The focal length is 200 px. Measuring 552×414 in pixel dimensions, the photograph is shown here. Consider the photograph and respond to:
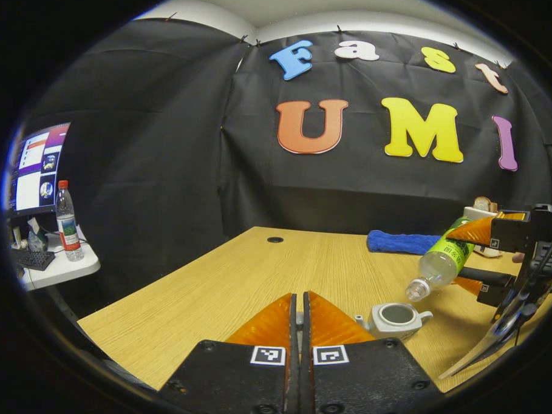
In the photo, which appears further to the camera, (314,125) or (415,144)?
(314,125)

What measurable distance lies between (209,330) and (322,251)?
1.359 ft

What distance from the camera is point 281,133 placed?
2.617ft

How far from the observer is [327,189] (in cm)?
72.4

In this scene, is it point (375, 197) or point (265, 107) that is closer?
point (375, 197)

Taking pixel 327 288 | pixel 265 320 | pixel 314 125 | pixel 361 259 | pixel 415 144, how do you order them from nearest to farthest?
pixel 265 320, pixel 327 288, pixel 361 259, pixel 415 144, pixel 314 125

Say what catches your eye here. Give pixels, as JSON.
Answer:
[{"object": "small white ceramic teapot", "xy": [395, 316]}]

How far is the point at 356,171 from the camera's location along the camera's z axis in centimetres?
67.7

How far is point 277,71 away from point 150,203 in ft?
3.110

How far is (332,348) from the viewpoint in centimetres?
6.1

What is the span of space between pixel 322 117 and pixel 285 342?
33.66 inches

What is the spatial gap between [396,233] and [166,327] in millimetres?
775

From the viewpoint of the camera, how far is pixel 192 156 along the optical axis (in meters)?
0.786

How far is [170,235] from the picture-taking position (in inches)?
29.25

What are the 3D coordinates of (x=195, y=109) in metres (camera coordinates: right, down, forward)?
(-0.391, -0.516, 0.748)

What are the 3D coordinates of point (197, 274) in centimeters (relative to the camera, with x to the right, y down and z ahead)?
(-17.5, 16.1, 37.4)

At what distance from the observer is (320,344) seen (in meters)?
0.071

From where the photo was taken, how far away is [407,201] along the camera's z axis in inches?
23.57
